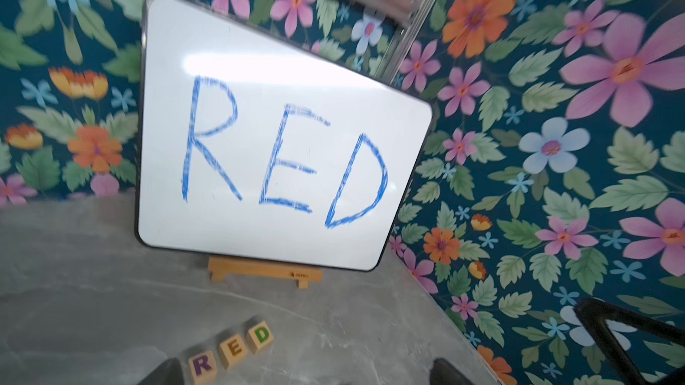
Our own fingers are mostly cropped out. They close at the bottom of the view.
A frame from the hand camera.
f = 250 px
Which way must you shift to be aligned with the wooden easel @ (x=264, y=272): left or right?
Left for the wooden easel @ (x=264, y=272).
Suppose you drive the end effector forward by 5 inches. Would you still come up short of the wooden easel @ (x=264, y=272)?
Yes
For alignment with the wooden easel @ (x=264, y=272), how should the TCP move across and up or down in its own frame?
The gripper should go 3.0 inches left and 6.4 inches down.
